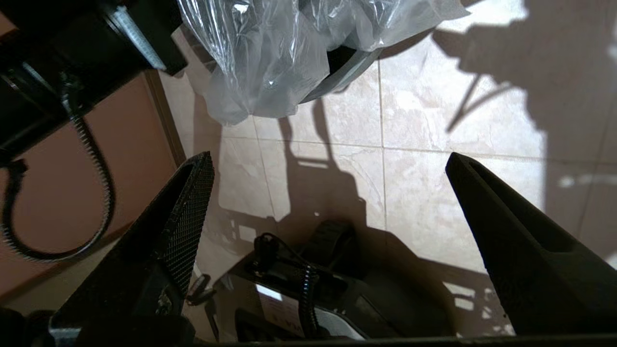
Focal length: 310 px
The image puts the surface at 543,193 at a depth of 46.6cm.
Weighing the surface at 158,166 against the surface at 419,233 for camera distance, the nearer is the surface at 419,233.
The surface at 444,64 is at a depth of 46.4cm.
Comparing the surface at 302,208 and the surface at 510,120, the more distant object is the surface at 302,208.
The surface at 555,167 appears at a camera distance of 44.4cm.
